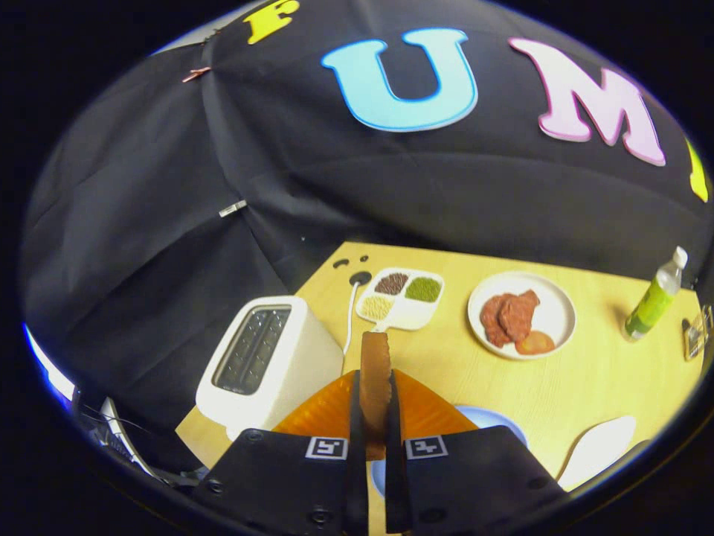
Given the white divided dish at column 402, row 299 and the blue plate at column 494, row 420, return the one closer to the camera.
The blue plate.
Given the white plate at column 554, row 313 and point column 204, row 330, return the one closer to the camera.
The white plate at column 554, row 313.
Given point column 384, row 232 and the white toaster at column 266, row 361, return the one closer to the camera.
The white toaster at column 266, row 361.
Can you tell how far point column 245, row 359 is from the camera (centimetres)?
25 centimetres.
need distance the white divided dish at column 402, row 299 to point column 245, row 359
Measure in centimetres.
31 centimetres.
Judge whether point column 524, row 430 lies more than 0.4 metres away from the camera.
Nope.
